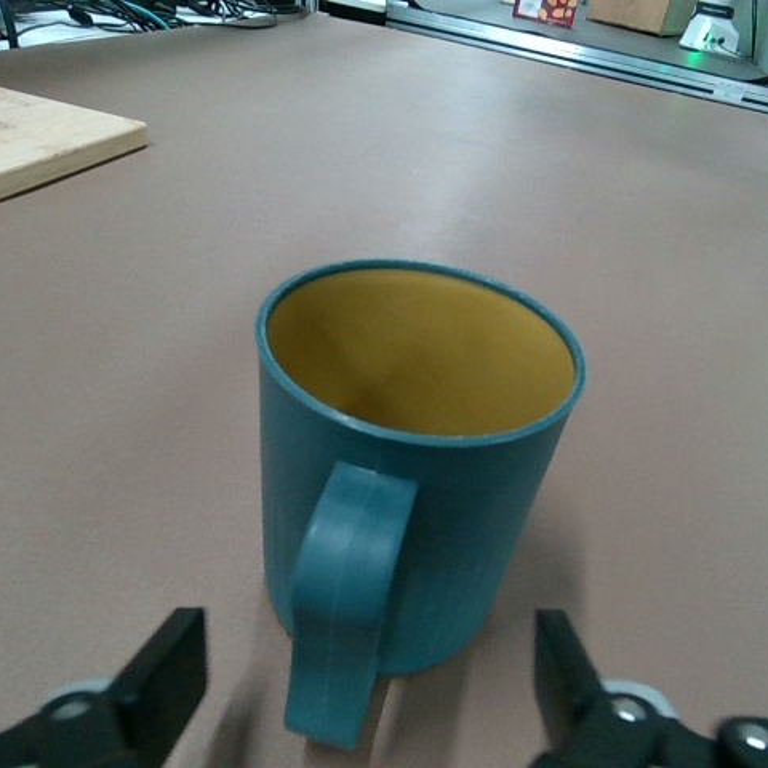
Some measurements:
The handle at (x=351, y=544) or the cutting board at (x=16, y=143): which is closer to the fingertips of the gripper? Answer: The handle.
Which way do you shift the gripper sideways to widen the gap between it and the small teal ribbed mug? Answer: Left.
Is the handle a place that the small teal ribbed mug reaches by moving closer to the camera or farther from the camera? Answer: Closer.
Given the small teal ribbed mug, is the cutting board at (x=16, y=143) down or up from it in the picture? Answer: Up.
